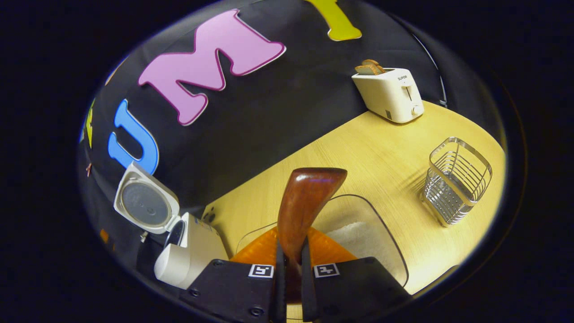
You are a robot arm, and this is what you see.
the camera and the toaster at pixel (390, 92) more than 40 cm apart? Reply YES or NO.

NO

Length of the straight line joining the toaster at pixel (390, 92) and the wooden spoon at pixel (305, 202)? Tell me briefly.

Approximately 35.7 cm.

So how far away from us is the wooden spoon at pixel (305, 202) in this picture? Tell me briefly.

Looks like 7.9 cm.

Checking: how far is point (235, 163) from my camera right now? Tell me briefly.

It's 49.6 cm away.

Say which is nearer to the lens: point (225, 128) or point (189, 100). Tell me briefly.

Point (189, 100), by the look of it.

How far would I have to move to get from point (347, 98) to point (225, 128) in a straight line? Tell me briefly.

My estimate is 40.9 cm.

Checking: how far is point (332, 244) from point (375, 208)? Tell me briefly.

The distance is about 16.8 cm.

